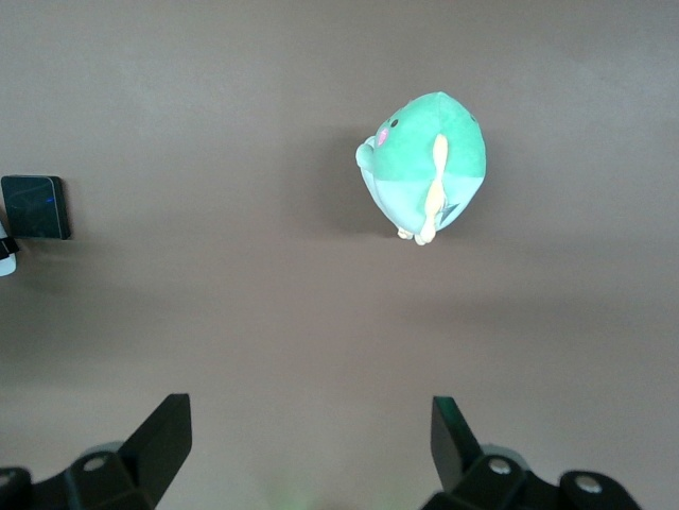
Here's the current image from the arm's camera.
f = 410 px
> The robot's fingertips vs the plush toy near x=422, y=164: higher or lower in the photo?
lower
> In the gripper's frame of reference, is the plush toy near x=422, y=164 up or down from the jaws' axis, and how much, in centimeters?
11.6 up
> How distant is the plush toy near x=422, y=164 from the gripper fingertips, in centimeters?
24.3
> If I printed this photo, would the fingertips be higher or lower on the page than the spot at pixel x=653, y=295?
lower
